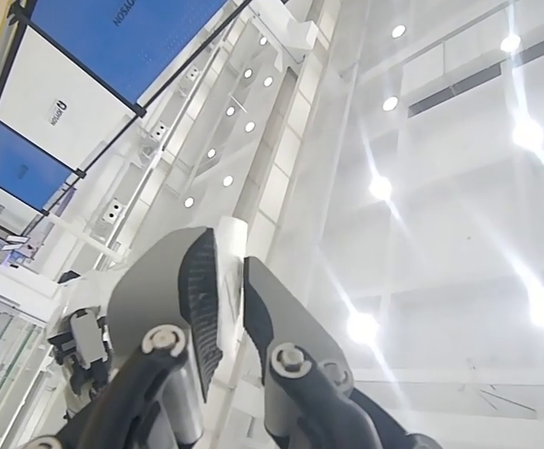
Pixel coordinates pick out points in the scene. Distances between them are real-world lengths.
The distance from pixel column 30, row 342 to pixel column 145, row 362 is 786 cm.
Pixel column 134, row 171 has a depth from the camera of 692 cm.
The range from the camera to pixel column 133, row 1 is 246 cm.
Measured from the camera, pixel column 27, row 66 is 301 cm away.
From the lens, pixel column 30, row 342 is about 624 cm away.
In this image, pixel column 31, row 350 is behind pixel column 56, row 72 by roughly 318 cm.
